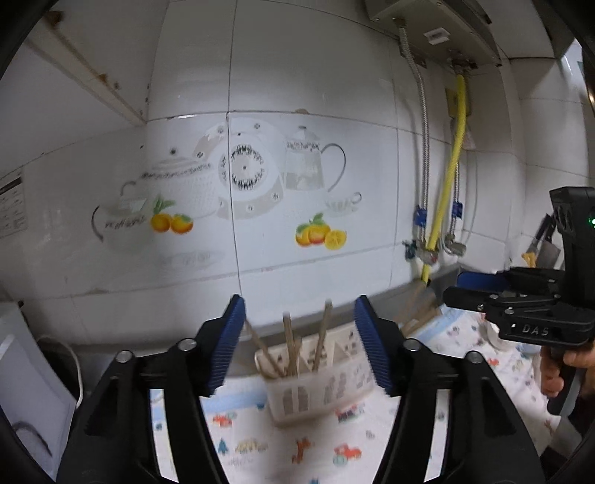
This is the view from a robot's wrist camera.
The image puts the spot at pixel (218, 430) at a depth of 260 mm.
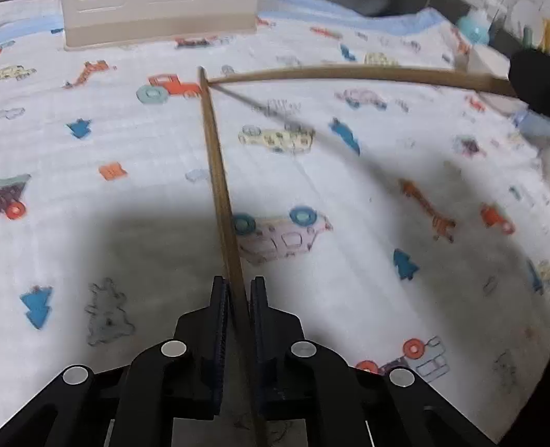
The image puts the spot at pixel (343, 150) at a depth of 202 mm.
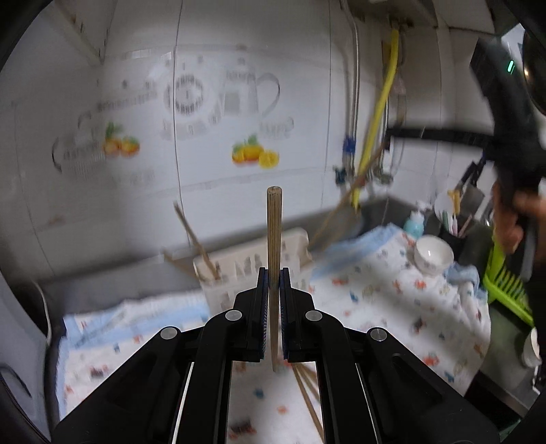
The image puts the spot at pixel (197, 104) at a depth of 289 mm.
